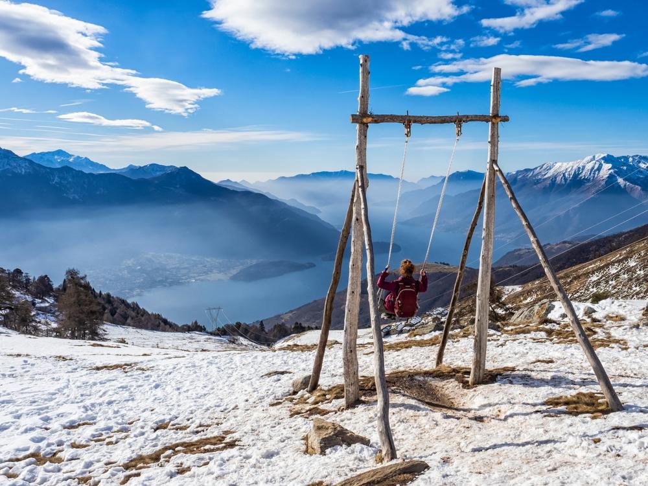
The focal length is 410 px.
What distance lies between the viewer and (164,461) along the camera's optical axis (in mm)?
8281

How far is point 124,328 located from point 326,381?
225 ft

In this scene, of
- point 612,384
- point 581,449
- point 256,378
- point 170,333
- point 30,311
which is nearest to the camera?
point 581,449

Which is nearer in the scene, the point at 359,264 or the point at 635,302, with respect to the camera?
the point at 359,264

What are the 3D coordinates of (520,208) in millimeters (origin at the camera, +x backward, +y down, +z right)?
(-9398, -776, 4488)

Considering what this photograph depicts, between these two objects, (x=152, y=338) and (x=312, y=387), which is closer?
(x=312, y=387)

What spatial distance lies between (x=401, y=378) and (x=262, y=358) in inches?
337

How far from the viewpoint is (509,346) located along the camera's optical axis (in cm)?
1420

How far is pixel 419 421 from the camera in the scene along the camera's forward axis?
8.48m

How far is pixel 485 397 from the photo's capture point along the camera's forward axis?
9492 mm

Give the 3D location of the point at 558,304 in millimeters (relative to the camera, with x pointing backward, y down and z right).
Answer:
(-19156, 2879, 10897)

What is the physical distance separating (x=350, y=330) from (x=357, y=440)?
3.09m

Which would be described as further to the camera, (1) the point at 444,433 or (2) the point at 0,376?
(2) the point at 0,376

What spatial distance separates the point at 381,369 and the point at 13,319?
2809 inches

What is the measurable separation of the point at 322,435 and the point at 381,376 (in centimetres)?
157

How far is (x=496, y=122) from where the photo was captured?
34.6 feet

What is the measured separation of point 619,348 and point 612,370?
2.30 m

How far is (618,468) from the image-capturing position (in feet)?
18.3

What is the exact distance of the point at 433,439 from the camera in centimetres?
761

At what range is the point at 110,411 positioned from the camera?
11805mm

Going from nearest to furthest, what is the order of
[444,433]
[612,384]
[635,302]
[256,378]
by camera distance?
[444,433] → [612,384] → [256,378] → [635,302]

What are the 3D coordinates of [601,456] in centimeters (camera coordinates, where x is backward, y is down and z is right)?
(-609, 316, 410)

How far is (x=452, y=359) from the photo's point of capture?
13.6 metres
